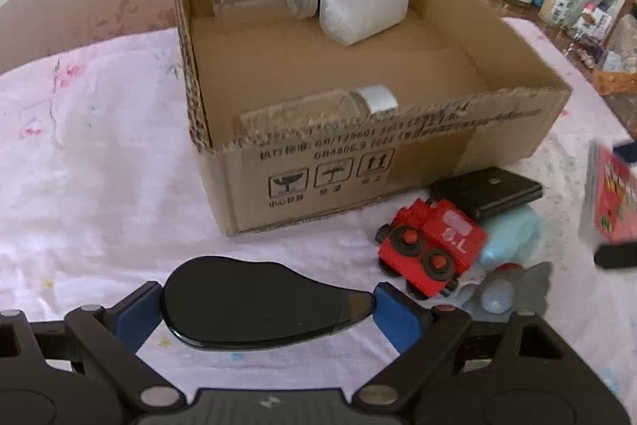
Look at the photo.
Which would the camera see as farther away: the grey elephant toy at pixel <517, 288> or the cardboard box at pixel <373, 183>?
the cardboard box
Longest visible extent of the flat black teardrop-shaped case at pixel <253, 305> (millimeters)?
about 80 mm
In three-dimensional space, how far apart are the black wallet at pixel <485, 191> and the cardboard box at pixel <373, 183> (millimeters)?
about 76 mm
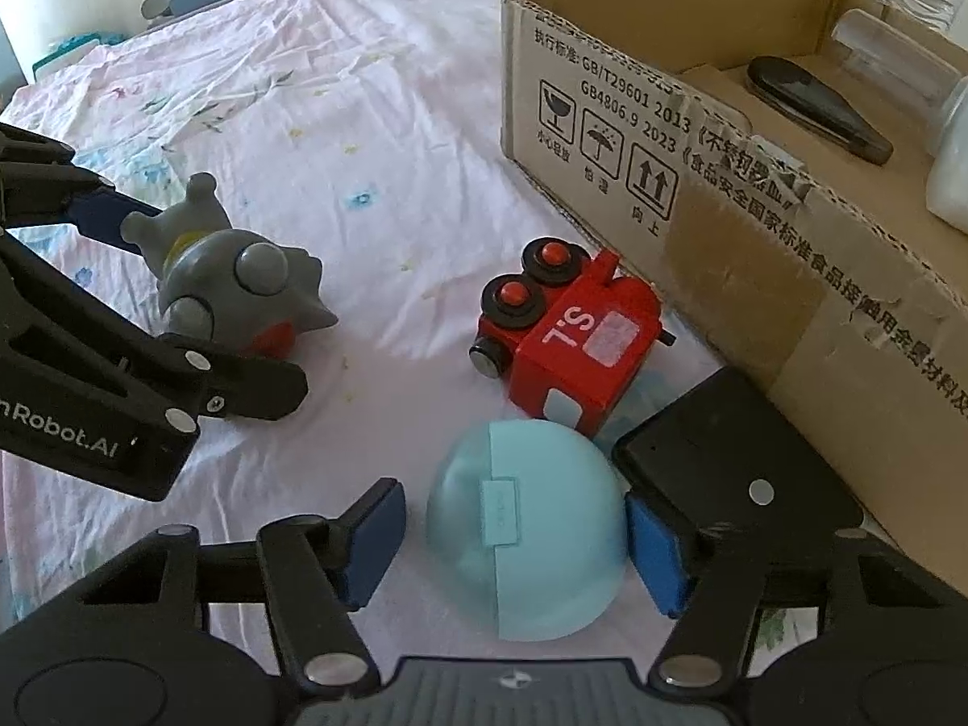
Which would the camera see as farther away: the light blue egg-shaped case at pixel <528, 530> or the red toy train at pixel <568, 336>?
the red toy train
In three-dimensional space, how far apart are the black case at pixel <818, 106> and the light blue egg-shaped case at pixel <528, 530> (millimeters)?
about 253 mm
